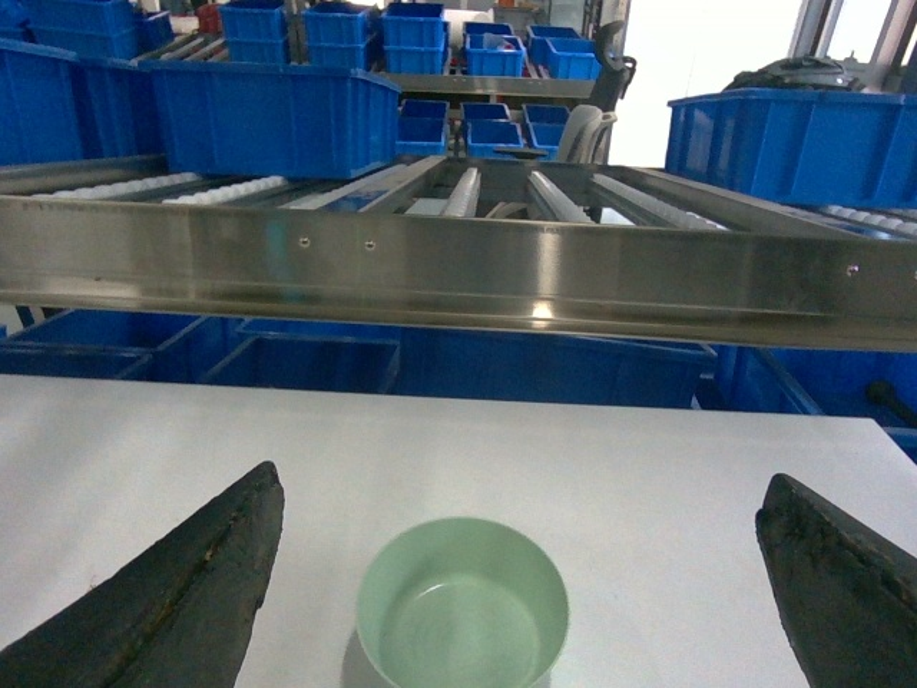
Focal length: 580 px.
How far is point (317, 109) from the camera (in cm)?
90.7
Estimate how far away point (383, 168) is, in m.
1.154
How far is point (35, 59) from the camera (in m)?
0.791
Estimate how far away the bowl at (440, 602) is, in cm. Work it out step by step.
Physical size ≈ 12.2 cm
Opposite edges: (357, 602), (568, 602)
Size in pixels = 568 − 357 = 211 px
Distance = focal length × physical size / size in pixels = 580 × 12.2 / 211 = 33.5 cm
